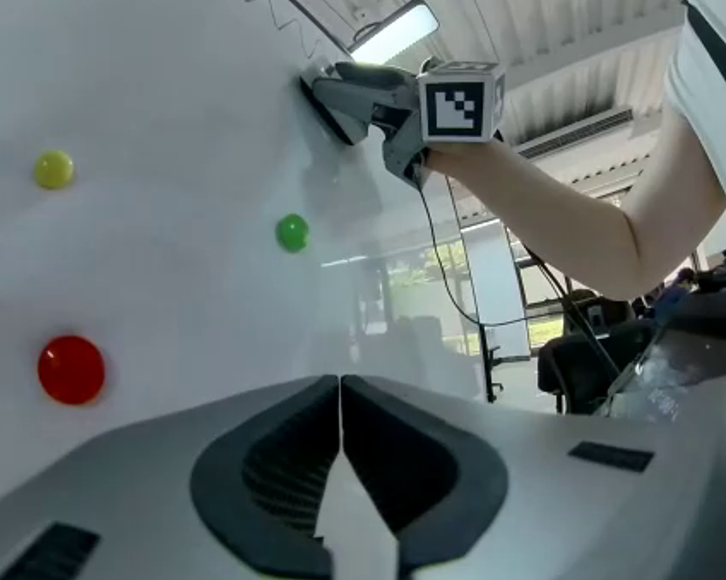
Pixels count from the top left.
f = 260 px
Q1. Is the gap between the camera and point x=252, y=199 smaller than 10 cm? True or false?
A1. False

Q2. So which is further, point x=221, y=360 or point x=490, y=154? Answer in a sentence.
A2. Point x=490, y=154, it's more distant.

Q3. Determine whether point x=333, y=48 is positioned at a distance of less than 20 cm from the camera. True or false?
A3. False

